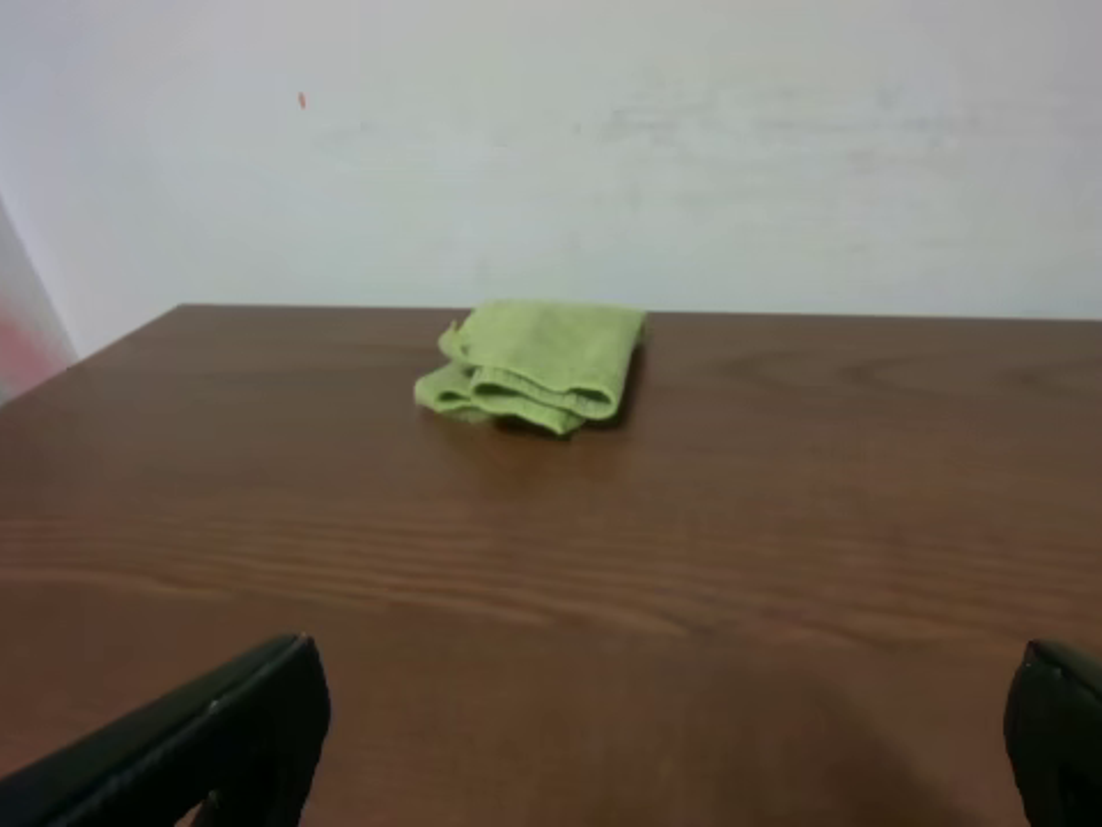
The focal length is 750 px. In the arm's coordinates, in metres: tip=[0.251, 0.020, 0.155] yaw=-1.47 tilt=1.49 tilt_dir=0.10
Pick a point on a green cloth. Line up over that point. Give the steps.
Green cloth: pixel (540, 354)
Going straight down, the gripper lands: below the picture
Gap right in the picture ≈ -0.081 m
Gap up in the picture ≈ 0.370 m
Picture right, in the arm's axes = (cos(yaw), sin(yaw)) = (cos(-1.47), sin(-1.47)) = (0.101, -0.995)
Picture up, in the arm's axes = (-sin(yaw), cos(yaw)) = (0.995, 0.101)
Move = gap right · picture right + gap up · picture up = -0.081 · (0.101, -0.995) + 0.370 · (0.995, 0.101) = (0.360, 0.118) m
New position = tip + move = (0.251, 0.020) + (0.360, 0.118) = (0.611, 0.138) m
Length of the move = √(0.360² + 0.118²) = 0.379 m
Lined up before moving (within 0.02 m)? 0.379 ≥ 0.02, so no
